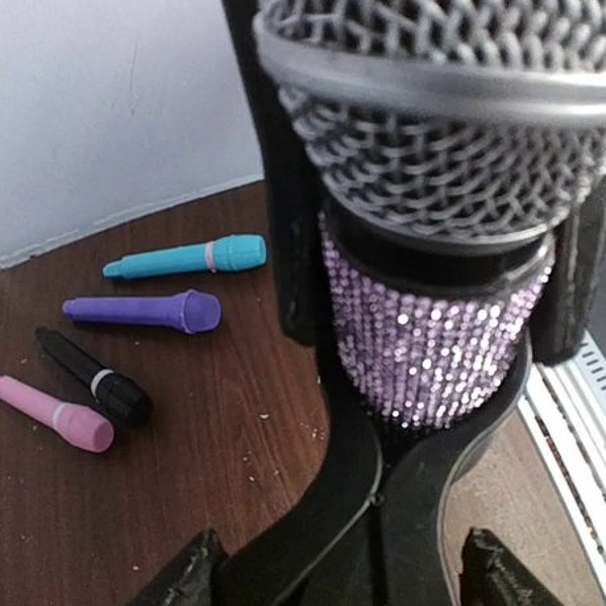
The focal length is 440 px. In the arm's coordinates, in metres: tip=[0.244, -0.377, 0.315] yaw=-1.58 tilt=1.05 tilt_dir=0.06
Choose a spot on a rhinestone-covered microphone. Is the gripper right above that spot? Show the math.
Rhinestone-covered microphone: at (459, 120)
Spot straight below the gripper: (345, 554)
Gap right in the picture ≈ 0.020 m
Gap up in the picture ≈ 0.031 m
Picture right, in the arm's axes = (cos(yaw), sin(yaw)) = (cos(-1.58), sin(-1.58)) = (-0.009, -1.000)
Picture up, in the arm's axes = (-sin(yaw), cos(yaw)) = (1.000, -0.009)
Move = gap right × picture right + gap up × picture up = 0.020 × (-0.009, -1.000) + 0.031 × (1.000, -0.009) = (0.031, -0.020) m
Target = tip + move = (0.244, -0.377) + (0.031, -0.020) = (0.275, -0.397) m
Distance to move = √(0.031² + (-0.020)²) = 0.037 m
Lined up (within 0.02 m)? 0.037 ≥ 0.02, so no
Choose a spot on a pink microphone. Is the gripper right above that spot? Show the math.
Pink microphone: at (79, 423)
Spot straight below the gripper: (345, 554)
Gap right in the picture ≈ -0.307 m
Gap up in the picture ≈ 0.135 m
Picture right, in the arm's axes = (cos(yaw), sin(yaw)) = (cos(-1.58), sin(-1.58)) = (-0.009, -1.000)
Picture up, in the arm's axes = (-sin(yaw), cos(yaw)) = (1.000, -0.009)
Move = gap right × picture right + gap up × picture up = -0.307 × (-0.009, -1.000) + 0.135 × (1.000, -0.009) = (0.138, 0.306) m
Target = tip + move = (0.244, -0.377) + (0.138, 0.306) = (0.382, -0.071) m
Distance to move = √(0.138² + 0.306²) = 0.336 m
Lined up (within 0.02 m)? 0.336 ≥ 0.02, so no
